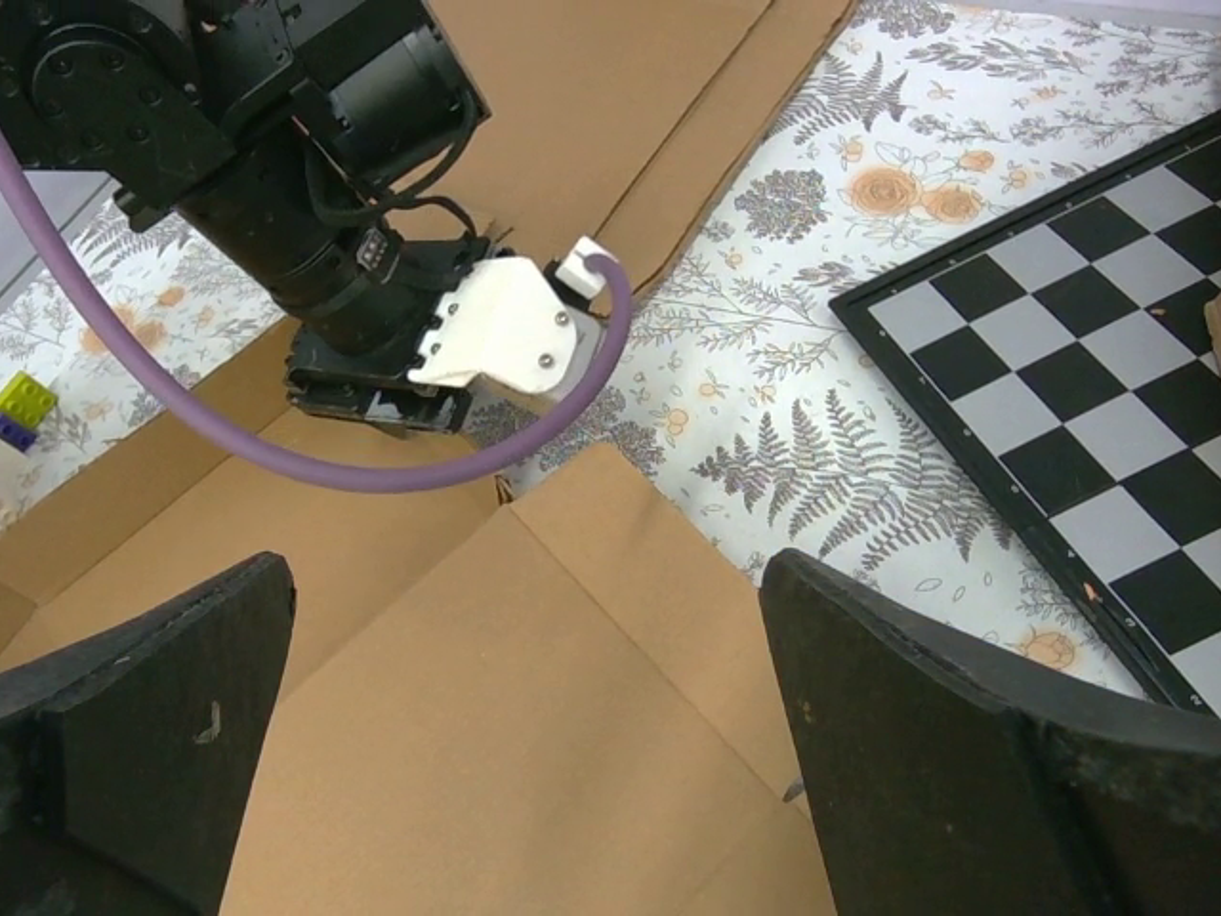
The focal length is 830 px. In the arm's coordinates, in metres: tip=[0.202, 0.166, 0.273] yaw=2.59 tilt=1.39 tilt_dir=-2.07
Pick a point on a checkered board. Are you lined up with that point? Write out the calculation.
Checkered board: pixel (1031, 333)
Spot straight below the gripper: (678, 778)
Offset right in the picture: about 0.195 m
Offset up in the picture: about 0.207 m
Picture right, in the arm's axes = (cos(yaw), sin(yaw)) = (cos(2.59), sin(2.59)) = (-0.852, 0.524)
Picture up, in the arm's axes = (-sin(yaw), cos(yaw)) = (-0.524, -0.852)
Move = offset right * picture right + offset up * picture up = 0.195 * (-0.852, 0.524) + 0.207 * (-0.524, -0.852) = (-0.275, -0.074) m
Goal = tip + move = (0.202, 0.166) + (-0.275, -0.074) = (-0.073, 0.092) m
Distance to move = sqrt((-0.275)^2 + (-0.074)^2) = 0.285 m
Lined up (within 0.02 m)? 0.285 >= 0.02, so no
